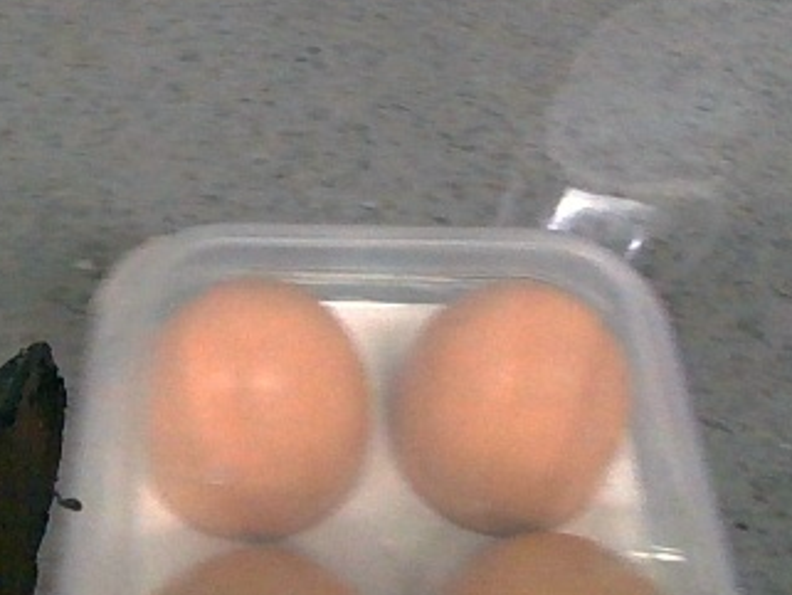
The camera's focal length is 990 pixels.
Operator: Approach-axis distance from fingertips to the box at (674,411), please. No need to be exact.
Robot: The approach depth from the fingertips to the box at (674,411) is about 61 millimetres.
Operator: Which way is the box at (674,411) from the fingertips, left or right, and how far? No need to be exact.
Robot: Compared with the fingertips, the box at (674,411) sits off to the side by 48 millimetres to the right.
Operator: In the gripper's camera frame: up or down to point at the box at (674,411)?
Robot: Seen from the hand camera, aiming at the box at (674,411) calls for a shift down.
